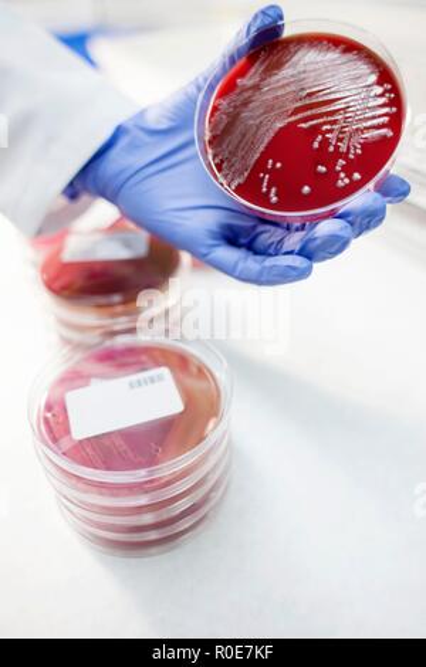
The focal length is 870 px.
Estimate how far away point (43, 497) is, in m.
0.40
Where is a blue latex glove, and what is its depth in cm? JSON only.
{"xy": [202, 207], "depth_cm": 43.4}
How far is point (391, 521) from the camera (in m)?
0.37
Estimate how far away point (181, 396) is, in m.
0.39
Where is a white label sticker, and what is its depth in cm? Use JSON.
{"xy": [122, 403], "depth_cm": 38.9}
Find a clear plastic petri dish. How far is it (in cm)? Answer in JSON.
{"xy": [134, 432], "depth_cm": 37.9}
